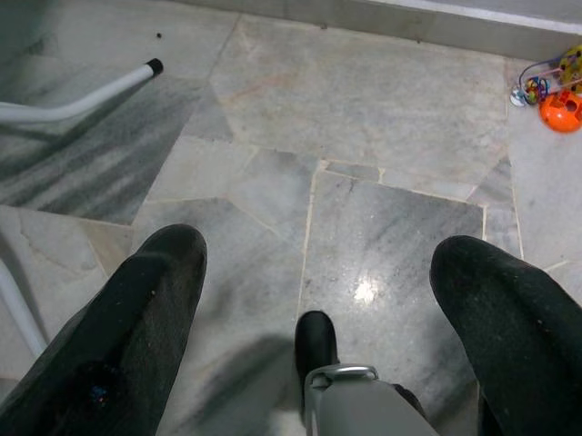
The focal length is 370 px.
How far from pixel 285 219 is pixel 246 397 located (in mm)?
312

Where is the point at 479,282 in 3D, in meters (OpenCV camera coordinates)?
(0.040, 0.014, 0.079)

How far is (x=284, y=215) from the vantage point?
68.6cm

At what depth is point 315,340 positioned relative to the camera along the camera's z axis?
24.41 inches

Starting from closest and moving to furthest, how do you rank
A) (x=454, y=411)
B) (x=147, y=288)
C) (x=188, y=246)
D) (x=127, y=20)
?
(x=147, y=288) < (x=188, y=246) < (x=454, y=411) < (x=127, y=20)

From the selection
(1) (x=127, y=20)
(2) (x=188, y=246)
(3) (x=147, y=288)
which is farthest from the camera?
(1) (x=127, y=20)

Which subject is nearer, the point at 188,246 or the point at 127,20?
the point at 188,246

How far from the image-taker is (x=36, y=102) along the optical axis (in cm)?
75.9

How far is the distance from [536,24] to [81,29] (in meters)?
0.933

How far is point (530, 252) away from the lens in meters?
0.673

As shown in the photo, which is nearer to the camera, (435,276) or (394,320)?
(435,276)

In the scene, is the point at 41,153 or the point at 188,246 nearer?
the point at 188,246

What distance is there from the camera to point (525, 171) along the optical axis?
2.320ft

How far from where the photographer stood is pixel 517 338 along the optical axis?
0.067m

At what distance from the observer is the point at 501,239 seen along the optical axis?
26.71 inches

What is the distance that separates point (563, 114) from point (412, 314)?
1.611 feet

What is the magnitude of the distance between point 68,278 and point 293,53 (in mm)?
615

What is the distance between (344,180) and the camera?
703mm

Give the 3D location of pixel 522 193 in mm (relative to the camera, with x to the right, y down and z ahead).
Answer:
(433, -47, 697)

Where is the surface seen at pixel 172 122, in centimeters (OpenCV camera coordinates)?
(-24.3, -19.2, 73.0)

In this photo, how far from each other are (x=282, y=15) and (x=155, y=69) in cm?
28.8

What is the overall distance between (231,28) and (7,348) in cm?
73.7

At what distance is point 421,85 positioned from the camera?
2.455 feet
